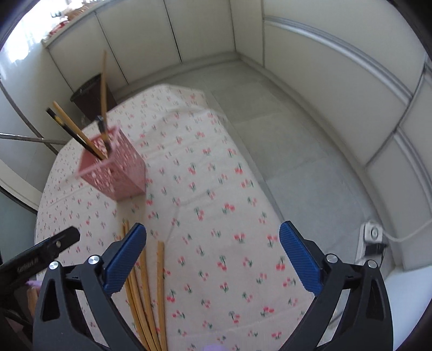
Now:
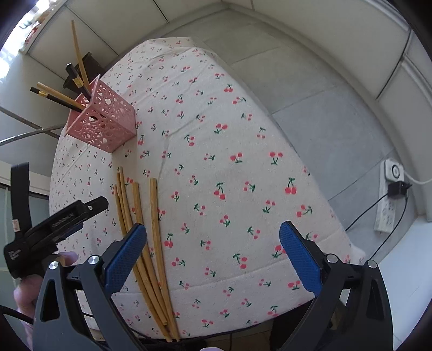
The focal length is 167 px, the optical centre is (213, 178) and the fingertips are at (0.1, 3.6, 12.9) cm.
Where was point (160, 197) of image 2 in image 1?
[167, 259]
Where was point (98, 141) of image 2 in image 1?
[106, 189]
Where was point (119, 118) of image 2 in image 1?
[131, 173]
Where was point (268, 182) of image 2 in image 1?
[263, 260]
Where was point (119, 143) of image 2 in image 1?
[126, 195]
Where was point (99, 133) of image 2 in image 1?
[109, 182]
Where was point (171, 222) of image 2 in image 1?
[175, 282]
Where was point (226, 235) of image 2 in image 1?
[224, 298]
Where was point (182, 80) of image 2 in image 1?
[196, 148]
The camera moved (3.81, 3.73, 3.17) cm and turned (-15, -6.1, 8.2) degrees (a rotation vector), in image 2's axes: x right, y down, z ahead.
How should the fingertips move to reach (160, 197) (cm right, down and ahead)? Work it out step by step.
In image 1: (167, 259)
Lens distortion: too large to triangulate
Depth ≈ 20.3 cm
Right of the camera ≈ -6.6 cm
Down from the camera ≈ 2.4 cm
Offset = (right, down, depth) - fingertips = (-6.6, 2.4, 20.3) - (0.1, 3.6, 12.9) = (-6.7, -1.2, 7.4) cm
Between the fingers? no
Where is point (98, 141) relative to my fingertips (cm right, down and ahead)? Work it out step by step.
In image 1: (106, 189)
Lens distortion: too large to triangulate
Depth ≈ 21.4 cm
Right of the camera ≈ -18.2 cm
Down from the camera ≈ -5.8 cm
Offset = (right, down, depth) - fingertips = (-18.2, -5.8, 21.4) - (0.1, 3.6, 12.9) = (-18.3, -9.4, 8.5) cm
Between the fingers? no
